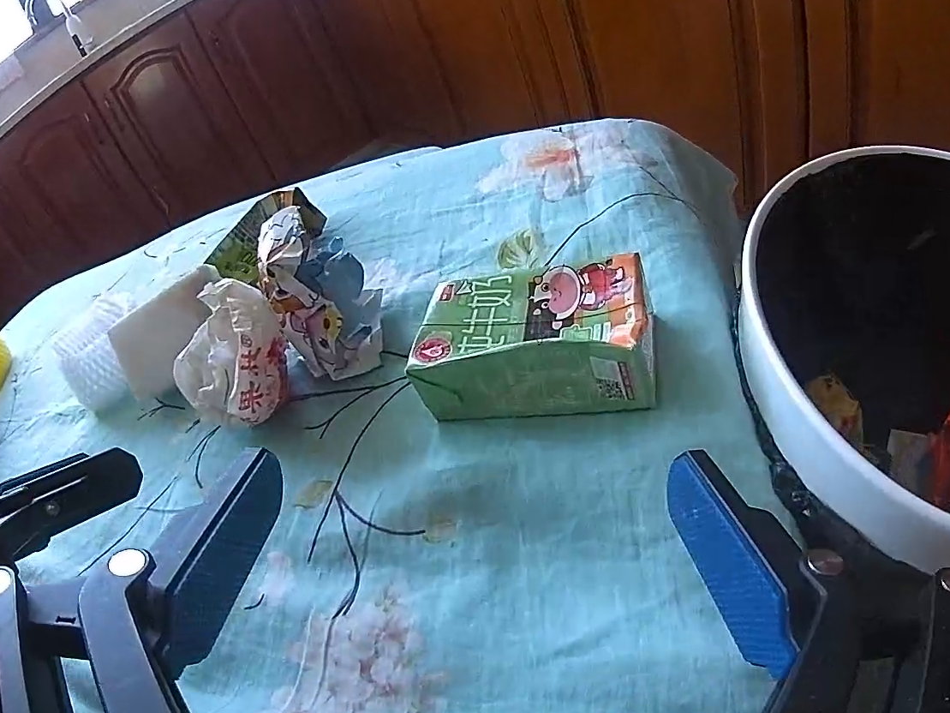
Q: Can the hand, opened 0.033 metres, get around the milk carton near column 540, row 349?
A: No.
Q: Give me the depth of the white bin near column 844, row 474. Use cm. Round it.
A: 11
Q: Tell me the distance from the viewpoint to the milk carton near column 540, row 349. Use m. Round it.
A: 0.17
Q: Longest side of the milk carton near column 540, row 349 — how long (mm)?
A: 86
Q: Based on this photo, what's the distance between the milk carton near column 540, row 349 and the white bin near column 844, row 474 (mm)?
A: 103
